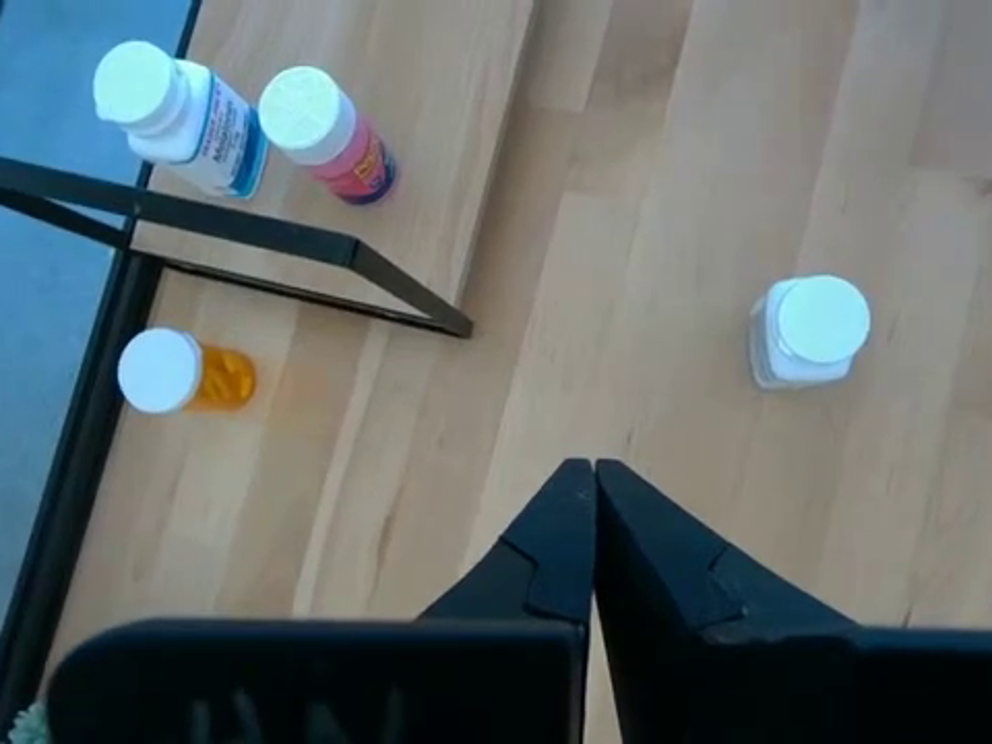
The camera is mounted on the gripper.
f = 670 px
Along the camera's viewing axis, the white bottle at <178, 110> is 30 centimeters out.
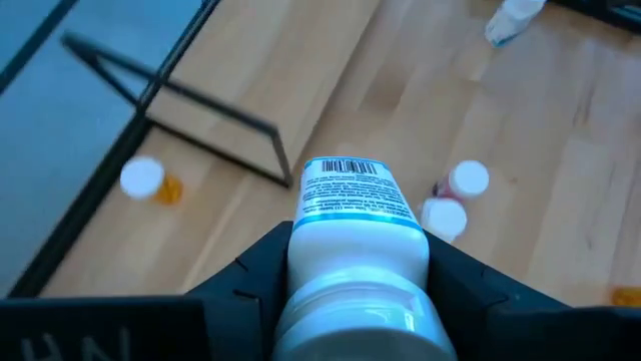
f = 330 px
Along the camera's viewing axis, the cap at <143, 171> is 36 centimeters out.
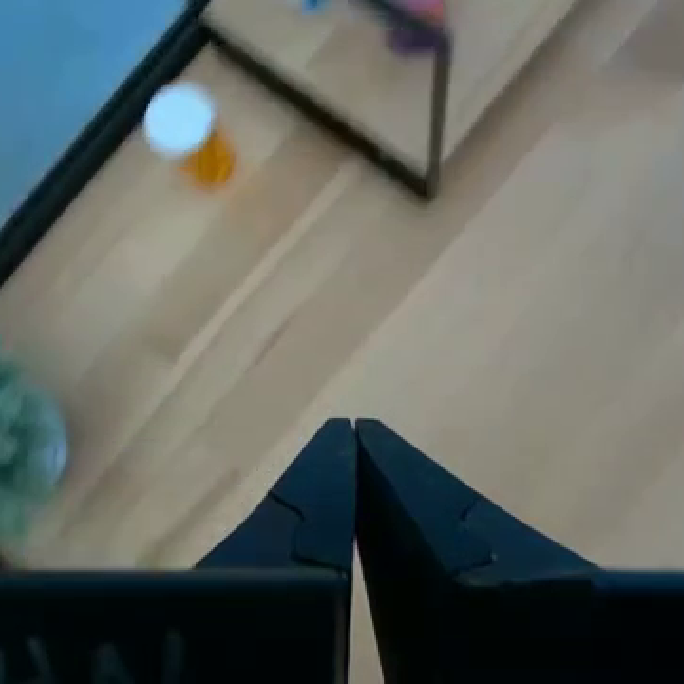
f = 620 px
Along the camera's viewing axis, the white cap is 39 centimeters out.
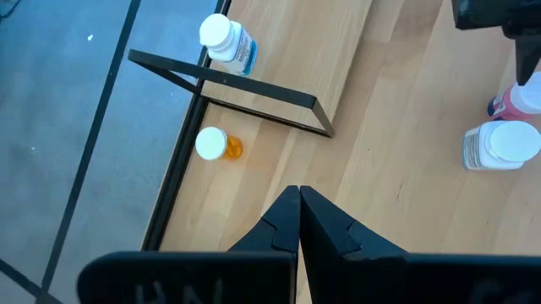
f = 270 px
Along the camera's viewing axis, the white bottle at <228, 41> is 31 centimeters out.
